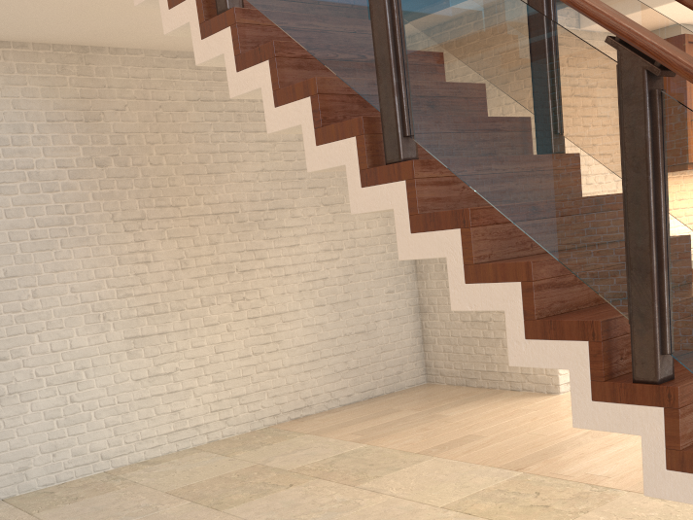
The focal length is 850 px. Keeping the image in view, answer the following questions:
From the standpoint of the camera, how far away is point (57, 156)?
591cm

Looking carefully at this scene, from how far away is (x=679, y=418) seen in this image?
7.75 ft

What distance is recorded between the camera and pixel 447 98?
3027 millimetres

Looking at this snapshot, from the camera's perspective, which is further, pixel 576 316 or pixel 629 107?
pixel 576 316

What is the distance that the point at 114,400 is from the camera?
237 inches

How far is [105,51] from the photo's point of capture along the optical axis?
618cm

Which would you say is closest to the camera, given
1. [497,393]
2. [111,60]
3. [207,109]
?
[111,60]

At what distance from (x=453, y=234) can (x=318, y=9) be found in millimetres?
1118

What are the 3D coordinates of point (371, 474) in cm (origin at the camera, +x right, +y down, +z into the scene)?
(15, 130, 504)

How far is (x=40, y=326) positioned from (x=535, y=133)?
13.3 ft

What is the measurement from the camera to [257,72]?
3800mm

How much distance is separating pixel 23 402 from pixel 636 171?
4.51m

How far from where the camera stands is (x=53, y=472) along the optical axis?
225 inches

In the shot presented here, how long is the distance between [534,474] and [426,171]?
2.27 m

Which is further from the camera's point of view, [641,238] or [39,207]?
[39,207]

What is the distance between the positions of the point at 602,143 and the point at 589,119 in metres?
0.09

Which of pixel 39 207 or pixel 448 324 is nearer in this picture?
pixel 39 207

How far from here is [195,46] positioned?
13.6ft

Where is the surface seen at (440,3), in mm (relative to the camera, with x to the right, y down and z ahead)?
(319, -840, 3014)

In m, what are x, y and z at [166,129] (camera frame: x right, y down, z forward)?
(-1.28, -0.91, 6.42)

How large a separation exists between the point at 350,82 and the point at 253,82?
59cm

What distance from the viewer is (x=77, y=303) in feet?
19.4

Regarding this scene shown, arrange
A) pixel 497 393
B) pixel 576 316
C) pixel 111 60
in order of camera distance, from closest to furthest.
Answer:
pixel 576 316, pixel 111 60, pixel 497 393
